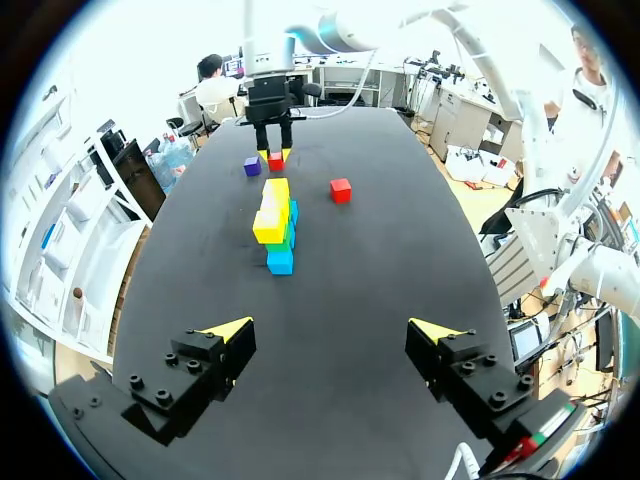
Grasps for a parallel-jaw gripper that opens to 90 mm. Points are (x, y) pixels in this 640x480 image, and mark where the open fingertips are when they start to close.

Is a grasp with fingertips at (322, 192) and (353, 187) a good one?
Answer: Yes

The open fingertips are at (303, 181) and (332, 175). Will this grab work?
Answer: No

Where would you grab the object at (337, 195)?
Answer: [[326, 196], [353, 191]]

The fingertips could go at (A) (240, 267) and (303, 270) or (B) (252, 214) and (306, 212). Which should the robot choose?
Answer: B

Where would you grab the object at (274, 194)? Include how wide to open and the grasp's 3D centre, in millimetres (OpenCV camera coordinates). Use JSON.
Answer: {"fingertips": [[250, 236], [300, 211]], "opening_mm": 77, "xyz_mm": [-72, -29, 276]}

